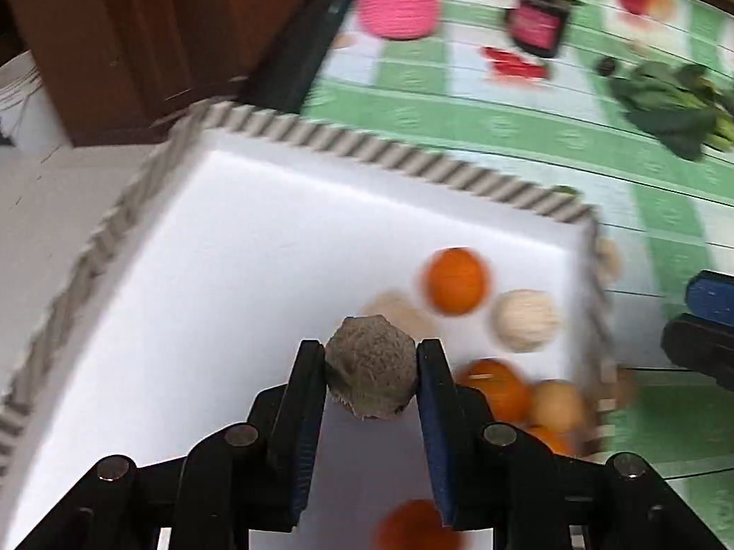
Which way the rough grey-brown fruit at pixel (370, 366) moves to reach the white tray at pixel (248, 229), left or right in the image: left.
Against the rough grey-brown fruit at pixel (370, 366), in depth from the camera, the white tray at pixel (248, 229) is farther.
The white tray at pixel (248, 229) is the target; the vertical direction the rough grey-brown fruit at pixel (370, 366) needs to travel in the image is up.
